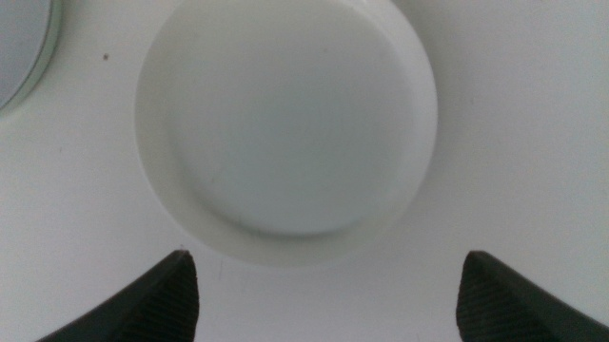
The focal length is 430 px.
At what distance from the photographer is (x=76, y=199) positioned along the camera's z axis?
0.290 metres

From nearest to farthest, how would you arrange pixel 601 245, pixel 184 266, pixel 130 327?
pixel 130 327, pixel 184 266, pixel 601 245

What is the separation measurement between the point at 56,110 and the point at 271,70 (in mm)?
148

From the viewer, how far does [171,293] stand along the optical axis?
10.0 centimetres

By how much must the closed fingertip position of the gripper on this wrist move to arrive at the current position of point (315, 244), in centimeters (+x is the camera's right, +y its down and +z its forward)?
(0.4, 1.5, 16.2)

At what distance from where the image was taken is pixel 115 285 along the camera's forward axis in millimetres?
287

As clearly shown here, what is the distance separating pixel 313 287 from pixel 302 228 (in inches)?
1.55

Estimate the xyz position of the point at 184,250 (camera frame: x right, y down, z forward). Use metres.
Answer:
(-0.075, 0.051, 0.284)

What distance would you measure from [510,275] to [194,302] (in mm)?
80

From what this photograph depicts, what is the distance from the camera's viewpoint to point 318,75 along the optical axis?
10.95 inches

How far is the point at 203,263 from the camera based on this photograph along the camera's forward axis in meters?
0.284

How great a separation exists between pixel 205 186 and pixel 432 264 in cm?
15.5

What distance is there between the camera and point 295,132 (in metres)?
0.280

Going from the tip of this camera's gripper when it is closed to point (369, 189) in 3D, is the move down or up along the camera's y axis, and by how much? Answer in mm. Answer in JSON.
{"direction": "up", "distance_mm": 21}

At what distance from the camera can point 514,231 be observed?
0.273 meters

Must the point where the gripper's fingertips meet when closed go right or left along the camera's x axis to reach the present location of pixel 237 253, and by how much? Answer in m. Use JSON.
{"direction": "left", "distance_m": 0.046}

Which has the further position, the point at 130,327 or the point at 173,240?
the point at 173,240

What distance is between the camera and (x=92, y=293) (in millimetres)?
289

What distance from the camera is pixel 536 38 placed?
27.1 centimetres

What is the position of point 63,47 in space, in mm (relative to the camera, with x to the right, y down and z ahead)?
(-158, -85, 291)

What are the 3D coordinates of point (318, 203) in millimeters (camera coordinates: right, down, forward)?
(13, 20, 279)

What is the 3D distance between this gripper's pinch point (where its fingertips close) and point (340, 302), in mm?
171

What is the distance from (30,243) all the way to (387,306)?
242mm

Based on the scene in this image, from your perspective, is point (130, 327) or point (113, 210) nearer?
point (130, 327)

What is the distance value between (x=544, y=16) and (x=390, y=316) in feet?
0.702

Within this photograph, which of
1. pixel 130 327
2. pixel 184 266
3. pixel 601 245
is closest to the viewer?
pixel 130 327

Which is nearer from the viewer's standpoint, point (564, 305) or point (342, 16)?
point (564, 305)
